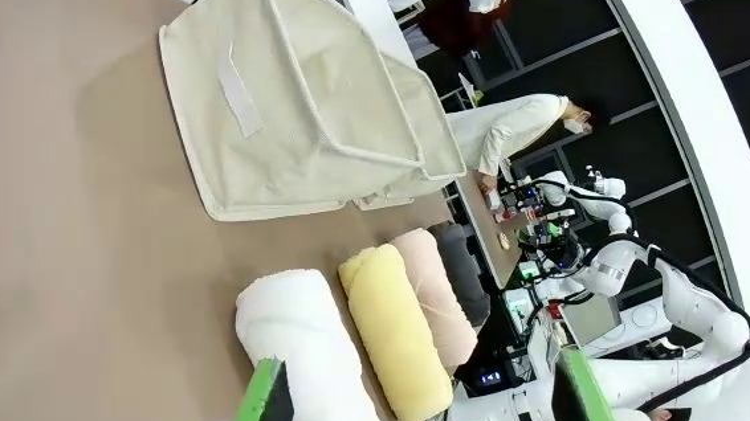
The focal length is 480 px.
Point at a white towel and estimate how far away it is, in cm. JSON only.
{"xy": [288, 313], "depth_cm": 35.2}
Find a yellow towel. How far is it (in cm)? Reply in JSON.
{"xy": [384, 309], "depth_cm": 54.0}
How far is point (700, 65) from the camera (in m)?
4.058
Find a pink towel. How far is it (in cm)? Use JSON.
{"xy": [456, 338], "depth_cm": 71.8}
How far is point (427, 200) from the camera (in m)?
1.071
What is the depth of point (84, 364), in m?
0.233
